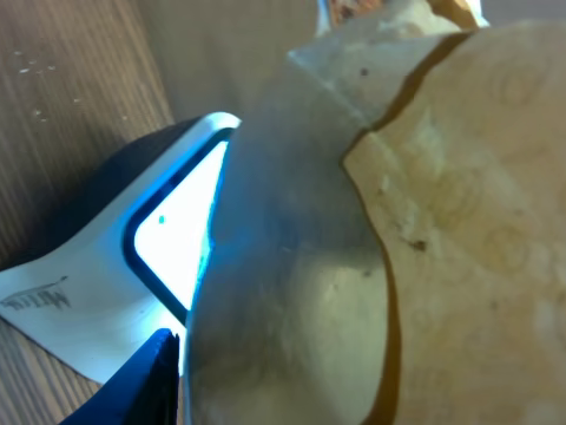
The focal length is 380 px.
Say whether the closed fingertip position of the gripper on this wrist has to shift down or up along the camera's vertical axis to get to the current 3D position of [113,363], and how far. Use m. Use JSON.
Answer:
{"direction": "down", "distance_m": 0.033}

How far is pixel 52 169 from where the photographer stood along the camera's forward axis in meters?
0.19

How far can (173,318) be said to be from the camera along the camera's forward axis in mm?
159

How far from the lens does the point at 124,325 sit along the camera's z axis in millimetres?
152

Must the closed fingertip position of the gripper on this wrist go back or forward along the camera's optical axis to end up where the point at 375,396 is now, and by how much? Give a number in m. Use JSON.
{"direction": "back", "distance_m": 0.033}

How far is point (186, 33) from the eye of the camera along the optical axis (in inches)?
10.64

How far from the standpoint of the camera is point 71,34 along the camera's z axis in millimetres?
209

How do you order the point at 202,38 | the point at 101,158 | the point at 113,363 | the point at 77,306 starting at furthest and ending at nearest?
the point at 202,38, the point at 101,158, the point at 113,363, the point at 77,306

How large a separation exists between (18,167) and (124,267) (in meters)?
0.08

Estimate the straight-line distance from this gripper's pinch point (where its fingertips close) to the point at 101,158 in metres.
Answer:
0.17

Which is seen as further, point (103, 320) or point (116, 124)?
point (116, 124)

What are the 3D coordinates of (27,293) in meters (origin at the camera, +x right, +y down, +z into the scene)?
(-0.098, 0.031, 0.139)

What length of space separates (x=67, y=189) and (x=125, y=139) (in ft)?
0.18

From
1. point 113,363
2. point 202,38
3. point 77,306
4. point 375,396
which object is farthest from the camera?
point 202,38

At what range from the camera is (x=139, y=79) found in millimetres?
253

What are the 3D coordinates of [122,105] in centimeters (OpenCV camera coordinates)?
(-10.2, -6.8, 23.6)

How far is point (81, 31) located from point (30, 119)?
0.07 metres

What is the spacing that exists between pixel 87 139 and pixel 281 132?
0.17 metres

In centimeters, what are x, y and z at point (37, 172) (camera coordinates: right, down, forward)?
(-12.1, -1.9, 18.0)

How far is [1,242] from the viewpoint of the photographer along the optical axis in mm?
161

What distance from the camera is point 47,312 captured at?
5.73 inches

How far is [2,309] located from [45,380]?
0.04m

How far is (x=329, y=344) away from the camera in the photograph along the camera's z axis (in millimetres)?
69

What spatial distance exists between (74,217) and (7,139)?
0.06 m

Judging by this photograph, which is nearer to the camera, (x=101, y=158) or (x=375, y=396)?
(x=375, y=396)

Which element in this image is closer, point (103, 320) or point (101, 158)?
point (103, 320)

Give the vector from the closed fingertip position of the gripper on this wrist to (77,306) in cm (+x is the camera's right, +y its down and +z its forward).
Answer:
(-7.3, 0.2, 4.8)
